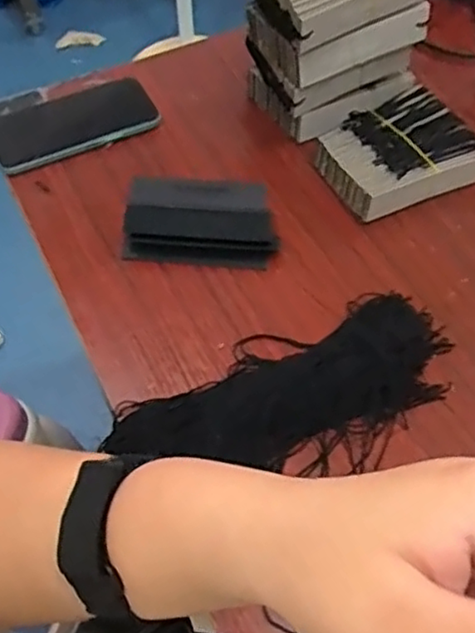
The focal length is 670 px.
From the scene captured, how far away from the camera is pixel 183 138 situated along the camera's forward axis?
0.668 meters

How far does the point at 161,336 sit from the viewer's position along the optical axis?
0.530m

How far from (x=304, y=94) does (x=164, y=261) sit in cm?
19.8

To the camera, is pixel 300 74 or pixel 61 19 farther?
pixel 61 19

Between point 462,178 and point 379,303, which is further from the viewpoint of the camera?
point 462,178

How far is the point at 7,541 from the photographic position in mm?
283

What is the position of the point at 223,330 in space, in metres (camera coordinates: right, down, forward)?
(-0.011, 0.011, 0.532)

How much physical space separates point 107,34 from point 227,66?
55.50 inches

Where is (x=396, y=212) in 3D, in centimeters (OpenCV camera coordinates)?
(14.1, -9.2, 60.0)

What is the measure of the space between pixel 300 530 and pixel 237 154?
1.666ft

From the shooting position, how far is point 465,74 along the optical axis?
28.67 inches

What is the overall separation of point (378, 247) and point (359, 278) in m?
0.040

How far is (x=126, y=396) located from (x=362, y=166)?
0.945 feet

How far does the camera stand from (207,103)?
689 mm

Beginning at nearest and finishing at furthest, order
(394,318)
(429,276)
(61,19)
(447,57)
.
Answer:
1. (394,318)
2. (429,276)
3. (447,57)
4. (61,19)

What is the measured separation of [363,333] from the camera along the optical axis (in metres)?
0.507

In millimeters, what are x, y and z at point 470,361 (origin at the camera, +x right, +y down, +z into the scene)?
(179, 35, 518)

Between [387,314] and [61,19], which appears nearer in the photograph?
[387,314]

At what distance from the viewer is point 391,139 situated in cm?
60.3

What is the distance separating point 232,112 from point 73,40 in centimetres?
148.3

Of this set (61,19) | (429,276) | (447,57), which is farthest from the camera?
(61,19)

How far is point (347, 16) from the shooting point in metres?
0.564

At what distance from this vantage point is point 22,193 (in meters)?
0.627
